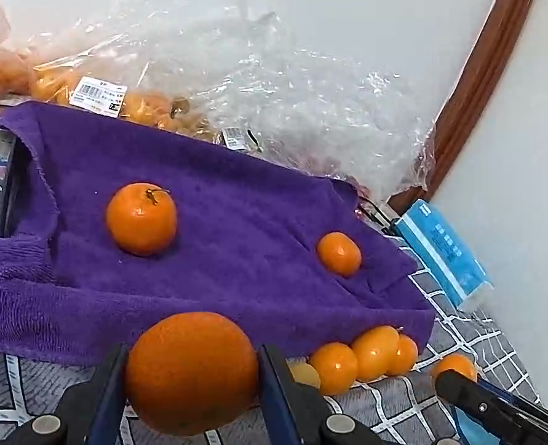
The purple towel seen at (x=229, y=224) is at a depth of 30.6 cm.
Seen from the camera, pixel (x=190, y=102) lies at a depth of 40.9 cm.
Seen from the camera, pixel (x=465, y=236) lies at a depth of 69.4 cm.
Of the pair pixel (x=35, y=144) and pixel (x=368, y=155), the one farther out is pixel (x=368, y=155).
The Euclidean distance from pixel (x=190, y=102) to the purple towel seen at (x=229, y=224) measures 18.2 cm.
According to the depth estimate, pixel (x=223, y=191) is 35.3 cm from the camera.
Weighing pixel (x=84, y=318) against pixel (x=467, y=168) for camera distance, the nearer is pixel (x=84, y=318).
